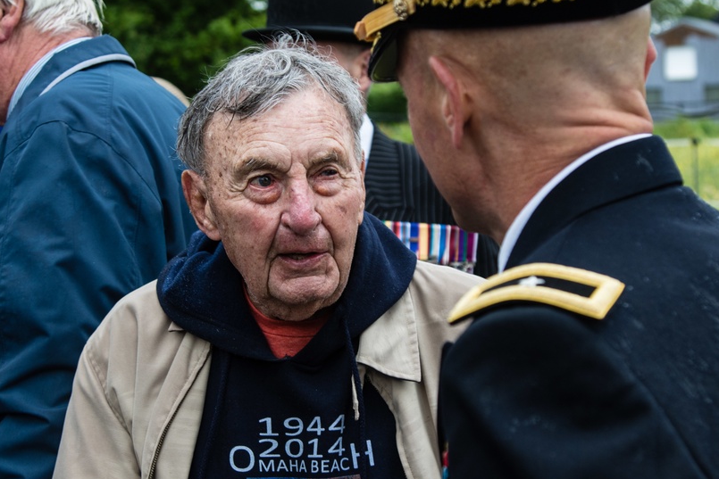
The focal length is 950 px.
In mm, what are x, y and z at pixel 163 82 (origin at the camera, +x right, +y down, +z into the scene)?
(-1049, -839, 5066)

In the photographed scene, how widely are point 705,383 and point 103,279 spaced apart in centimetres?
161

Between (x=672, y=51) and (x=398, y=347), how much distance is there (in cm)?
6818

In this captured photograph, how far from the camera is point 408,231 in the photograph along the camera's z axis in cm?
337

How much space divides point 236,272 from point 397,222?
1.09 metres

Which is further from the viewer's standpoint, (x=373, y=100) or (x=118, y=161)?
(x=373, y=100)

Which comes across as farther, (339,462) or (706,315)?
(339,462)

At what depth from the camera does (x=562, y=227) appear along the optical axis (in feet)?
4.50

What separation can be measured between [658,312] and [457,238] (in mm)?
2150

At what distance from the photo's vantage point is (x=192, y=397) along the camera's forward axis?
220 cm

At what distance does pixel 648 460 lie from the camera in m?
1.14

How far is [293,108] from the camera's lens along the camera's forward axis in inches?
91.4

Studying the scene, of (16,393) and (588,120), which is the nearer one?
(588,120)

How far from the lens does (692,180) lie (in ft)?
46.7

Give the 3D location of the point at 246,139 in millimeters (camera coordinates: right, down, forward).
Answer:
(-273, -243, 2303)

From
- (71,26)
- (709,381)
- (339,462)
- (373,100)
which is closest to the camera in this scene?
(709,381)

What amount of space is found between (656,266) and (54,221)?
1.59 metres

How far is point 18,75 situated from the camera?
112 inches

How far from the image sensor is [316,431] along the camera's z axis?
216 cm

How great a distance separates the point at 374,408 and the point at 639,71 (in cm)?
109

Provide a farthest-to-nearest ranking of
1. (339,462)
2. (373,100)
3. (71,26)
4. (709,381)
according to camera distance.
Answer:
(373,100) > (71,26) > (339,462) > (709,381)

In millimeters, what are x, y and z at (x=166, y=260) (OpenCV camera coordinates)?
(-536, 57, 2633)

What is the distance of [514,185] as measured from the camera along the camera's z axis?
4.63 feet
